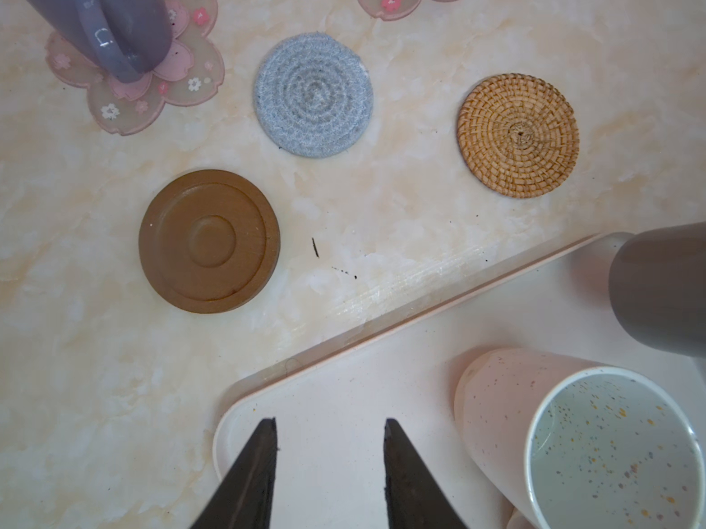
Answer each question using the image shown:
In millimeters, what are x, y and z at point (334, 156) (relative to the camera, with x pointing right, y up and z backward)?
(-18, 88, -262)

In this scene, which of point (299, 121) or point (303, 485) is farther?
point (299, 121)

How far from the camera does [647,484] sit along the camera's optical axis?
0.177 m

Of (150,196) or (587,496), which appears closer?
(587,496)

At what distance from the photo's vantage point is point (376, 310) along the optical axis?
9.84 inches

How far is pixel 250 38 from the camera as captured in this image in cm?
26.6

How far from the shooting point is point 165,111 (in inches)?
9.82

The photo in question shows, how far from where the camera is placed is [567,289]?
0.876ft

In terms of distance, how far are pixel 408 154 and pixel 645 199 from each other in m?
0.211

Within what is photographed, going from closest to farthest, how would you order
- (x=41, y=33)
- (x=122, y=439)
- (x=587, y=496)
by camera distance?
(x=587, y=496), (x=122, y=439), (x=41, y=33)

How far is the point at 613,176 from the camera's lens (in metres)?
0.288

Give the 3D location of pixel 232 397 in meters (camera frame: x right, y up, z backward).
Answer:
(-0.095, -0.097, -0.229)

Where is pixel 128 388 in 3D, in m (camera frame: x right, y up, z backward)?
(-0.174, -0.089, -0.221)

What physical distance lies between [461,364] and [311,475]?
5.51 inches

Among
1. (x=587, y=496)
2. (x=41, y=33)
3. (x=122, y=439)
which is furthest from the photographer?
(x=41, y=33)

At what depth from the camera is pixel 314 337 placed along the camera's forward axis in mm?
242

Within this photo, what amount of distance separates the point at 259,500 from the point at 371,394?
175 millimetres

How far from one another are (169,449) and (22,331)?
0.145m

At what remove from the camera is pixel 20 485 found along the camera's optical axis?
8.04 inches

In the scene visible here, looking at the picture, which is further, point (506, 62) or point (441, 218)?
point (506, 62)

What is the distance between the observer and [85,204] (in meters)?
0.232

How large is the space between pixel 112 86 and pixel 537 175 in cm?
37.5

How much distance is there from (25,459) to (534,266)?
414 mm
